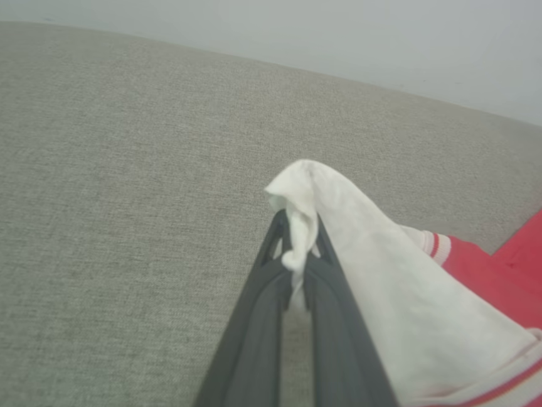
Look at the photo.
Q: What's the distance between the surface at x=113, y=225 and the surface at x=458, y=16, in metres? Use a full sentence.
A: Going straight from the surface at x=113, y=225 to the surface at x=458, y=16 covers 0.617 m.
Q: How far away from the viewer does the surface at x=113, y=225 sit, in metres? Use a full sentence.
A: Judging by eye, the surface at x=113, y=225 is 0.191 m from the camera.
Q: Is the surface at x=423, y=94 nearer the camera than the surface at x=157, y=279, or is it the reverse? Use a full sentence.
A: In the depth comparison of the surface at x=423, y=94 and the surface at x=157, y=279, the closer one is the surface at x=157, y=279.
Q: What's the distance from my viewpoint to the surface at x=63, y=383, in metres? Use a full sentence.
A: In this image, the depth of the surface at x=63, y=383 is roughly 0.140 m.
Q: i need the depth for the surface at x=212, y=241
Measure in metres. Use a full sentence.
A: The estimated depth of the surface at x=212, y=241 from the camera is 0.192 m.
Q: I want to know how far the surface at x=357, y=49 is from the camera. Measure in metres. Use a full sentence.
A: The z-distance from the camera to the surface at x=357, y=49 is 0.543 m.
